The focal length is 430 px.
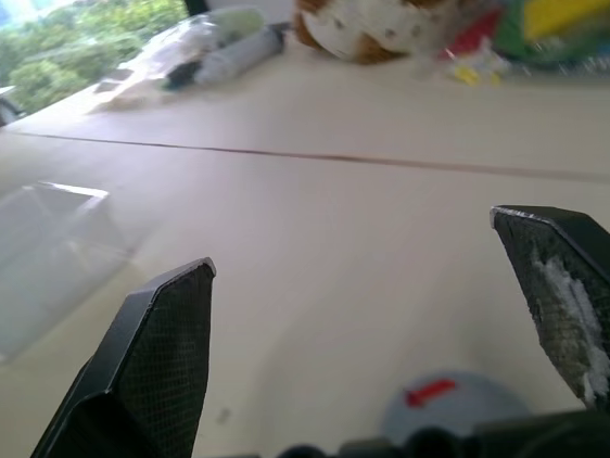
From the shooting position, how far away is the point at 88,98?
0.628 metres

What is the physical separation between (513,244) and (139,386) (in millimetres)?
77

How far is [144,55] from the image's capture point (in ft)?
1.996

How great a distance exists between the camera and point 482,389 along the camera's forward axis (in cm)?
12.4

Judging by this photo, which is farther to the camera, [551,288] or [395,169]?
[395,169]

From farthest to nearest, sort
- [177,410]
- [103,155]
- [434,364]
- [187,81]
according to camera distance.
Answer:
[187,81], [103,155], [434,364], [177,410]

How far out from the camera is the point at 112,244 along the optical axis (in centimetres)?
25.9

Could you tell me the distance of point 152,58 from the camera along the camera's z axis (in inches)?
23.27

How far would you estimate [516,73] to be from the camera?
322 millimetres

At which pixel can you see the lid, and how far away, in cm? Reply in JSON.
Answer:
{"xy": [453, 405], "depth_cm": 12.4}

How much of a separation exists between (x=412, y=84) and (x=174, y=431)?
0.354 metres

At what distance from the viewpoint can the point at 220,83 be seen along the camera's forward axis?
53.9cm

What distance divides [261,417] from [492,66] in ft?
1.024

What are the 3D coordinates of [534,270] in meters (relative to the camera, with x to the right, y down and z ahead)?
(0.044, 0.008, 0.081)

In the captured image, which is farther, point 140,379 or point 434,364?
point 434,364

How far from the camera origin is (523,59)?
1.028 ft

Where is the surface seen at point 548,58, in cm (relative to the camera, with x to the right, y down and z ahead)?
(17.4, -12.2, 30.2)

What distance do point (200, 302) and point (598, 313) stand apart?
0.073 meters
